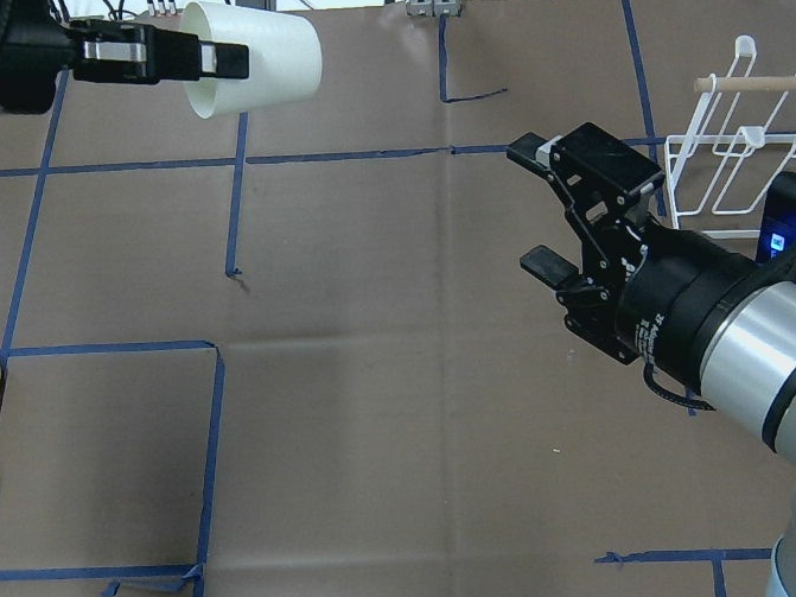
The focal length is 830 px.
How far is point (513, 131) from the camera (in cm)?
99.1
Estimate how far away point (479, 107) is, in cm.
100.3
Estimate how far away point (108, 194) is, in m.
0.988
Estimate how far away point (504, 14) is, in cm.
106.6
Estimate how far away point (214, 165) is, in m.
0.994
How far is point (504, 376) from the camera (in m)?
0.863
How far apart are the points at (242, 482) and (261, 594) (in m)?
0.113
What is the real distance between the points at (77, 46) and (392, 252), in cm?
50.1
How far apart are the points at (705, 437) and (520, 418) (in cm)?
18.4
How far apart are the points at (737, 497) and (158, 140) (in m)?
0.774
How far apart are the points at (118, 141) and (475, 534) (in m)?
0.644
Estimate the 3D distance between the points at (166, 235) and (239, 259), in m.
0.094
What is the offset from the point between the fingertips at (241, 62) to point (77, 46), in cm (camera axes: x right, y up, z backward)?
-6.8, -2.5, 9.9
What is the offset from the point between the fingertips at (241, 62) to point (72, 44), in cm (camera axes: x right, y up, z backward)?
-7.0, -2.5, 10.0
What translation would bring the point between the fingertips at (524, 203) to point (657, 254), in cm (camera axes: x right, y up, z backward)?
5.8, -4.5, 10.5
